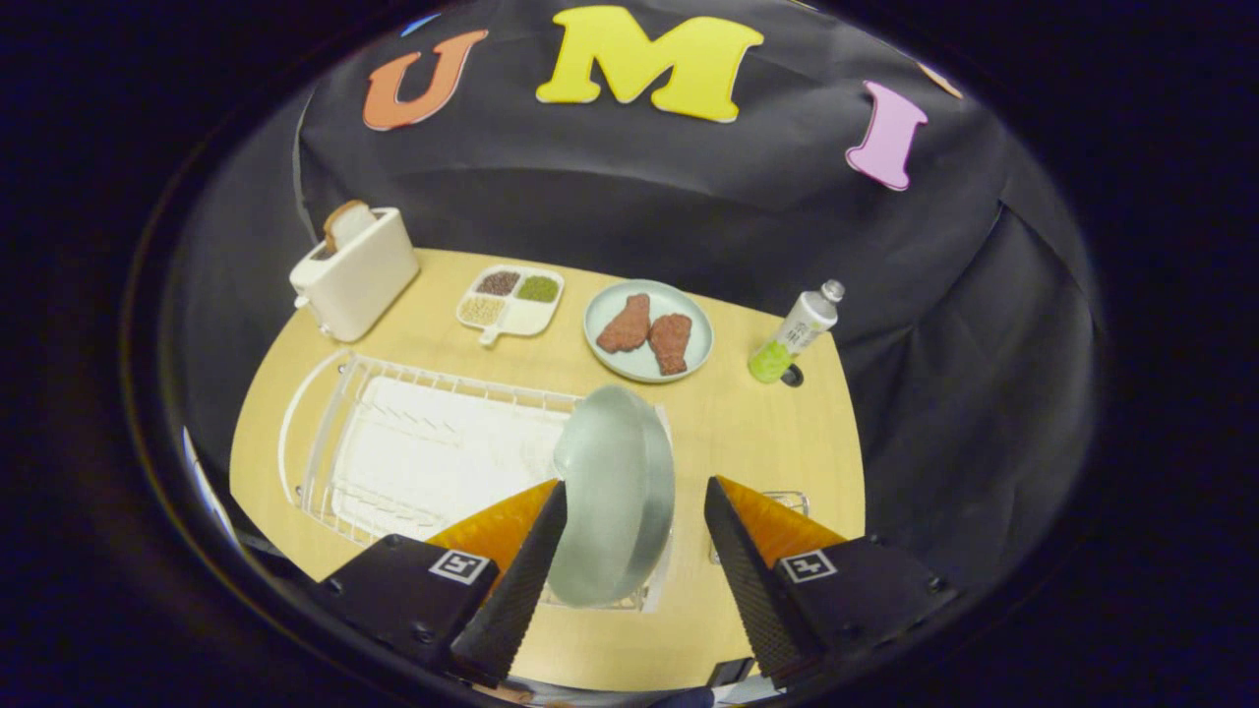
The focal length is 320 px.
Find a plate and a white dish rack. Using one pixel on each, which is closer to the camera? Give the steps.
Plate: at (635, 365), depth ≈ 45.1 cm
White dish rack: at (435, 441), depth ≈ 31.4 cm
Depths: 31.4 < 45.1
Closer to the camera: white dish rack
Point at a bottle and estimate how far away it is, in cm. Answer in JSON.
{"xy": [814, 316], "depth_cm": 34.5}
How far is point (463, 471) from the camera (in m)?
0.303
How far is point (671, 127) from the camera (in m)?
0.362
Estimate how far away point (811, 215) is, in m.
0.474
